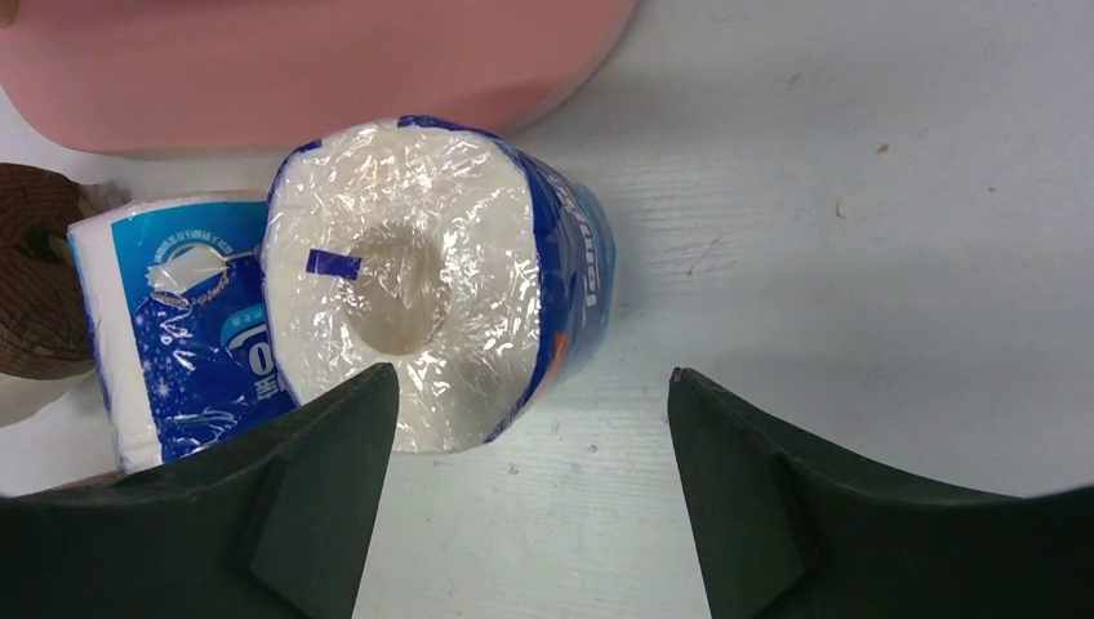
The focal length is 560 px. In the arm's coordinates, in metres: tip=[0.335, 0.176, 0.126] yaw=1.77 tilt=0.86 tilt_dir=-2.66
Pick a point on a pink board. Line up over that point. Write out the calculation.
Pink board: at (134, 74)
Where the gripper would land: (548, 368)
Offset right in the image ~ -0.261 m
Offset up in the image ~ 0.138 m
Image right, in the arm's axes = (cos(yaw), sin(yaw)) = (cos(1.77), sin(1.77)) = (-0.198, 0.980)
Image up, in the arm's axes = (-sin(yaw), cos(yaw)) = (-0.980, -0.198)
Move = offset right * image right + offset up * image up = -0.261 * (-0.198, 0.980) + 0.138 * (-0.980, -0.198) = (-0.084, -0.283) m
Goal = tip + move = (0.335, 0.176) + (-0.084, -0.283) = (0.251, -0.107) m
Distance to move = sqrt((-0.084)**2 + (-0.283)**2) = 0.295 m
Already lined up (within 0.02 m)? 0.295 >= 0.02, so no
